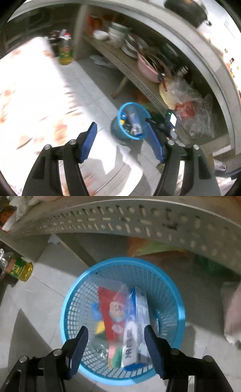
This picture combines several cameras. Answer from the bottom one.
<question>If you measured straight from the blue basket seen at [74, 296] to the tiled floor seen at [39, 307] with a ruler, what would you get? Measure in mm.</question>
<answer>488</answer>
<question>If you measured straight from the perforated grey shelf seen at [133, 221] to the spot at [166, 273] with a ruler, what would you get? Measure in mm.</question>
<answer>342</answer>
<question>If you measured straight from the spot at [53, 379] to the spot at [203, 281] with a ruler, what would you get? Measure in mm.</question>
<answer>485</answer>
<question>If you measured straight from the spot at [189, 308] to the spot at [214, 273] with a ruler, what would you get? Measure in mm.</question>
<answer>187</answer>
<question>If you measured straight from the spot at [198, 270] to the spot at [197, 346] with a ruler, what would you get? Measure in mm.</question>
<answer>276</answer>
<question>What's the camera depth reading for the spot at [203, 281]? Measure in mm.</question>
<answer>374</answer>
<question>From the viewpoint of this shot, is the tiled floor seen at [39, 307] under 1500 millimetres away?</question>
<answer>Yes.</answer>
